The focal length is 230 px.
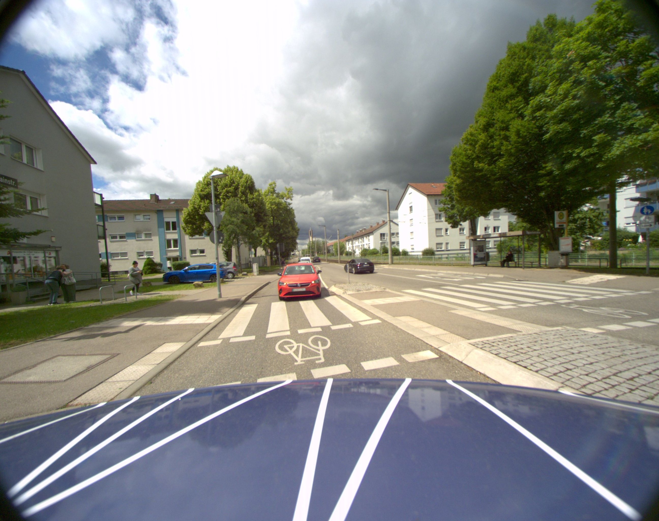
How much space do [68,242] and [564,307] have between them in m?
26.1

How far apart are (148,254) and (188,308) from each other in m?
33.0

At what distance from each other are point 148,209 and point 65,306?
94.5ft

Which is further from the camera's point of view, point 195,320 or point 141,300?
point 141,300

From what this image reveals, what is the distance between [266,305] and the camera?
352 inches

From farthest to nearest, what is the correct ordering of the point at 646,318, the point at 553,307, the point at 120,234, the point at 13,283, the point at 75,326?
1. the point at 120,234
2. the point at 13,283
3. the point at 553,307
4. the point at 75,326
5. the point at 646,318

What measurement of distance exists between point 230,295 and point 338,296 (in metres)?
5.43

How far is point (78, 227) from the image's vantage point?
16.6 meters

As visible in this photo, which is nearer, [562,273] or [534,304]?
[534,304]

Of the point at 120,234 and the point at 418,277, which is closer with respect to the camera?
the point at 418,277

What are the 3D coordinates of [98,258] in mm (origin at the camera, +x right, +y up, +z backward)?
(-18553, 378, -18498)

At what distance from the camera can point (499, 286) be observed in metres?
10.5

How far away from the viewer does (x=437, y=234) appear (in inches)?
1687

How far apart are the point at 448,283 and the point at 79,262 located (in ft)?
80.4

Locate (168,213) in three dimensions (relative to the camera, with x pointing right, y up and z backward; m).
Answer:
(-23.38, 7.16, -33.39)

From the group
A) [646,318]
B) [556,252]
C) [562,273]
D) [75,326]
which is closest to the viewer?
[646,318]

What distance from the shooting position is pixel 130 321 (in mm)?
6654

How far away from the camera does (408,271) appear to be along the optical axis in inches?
809

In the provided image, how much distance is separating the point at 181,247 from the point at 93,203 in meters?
16.2

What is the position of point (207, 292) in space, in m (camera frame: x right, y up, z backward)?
(-6.67, -1.61, -12.55)

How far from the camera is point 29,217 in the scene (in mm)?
7377

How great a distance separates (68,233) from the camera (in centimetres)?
1566

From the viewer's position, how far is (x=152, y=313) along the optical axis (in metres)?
7.57
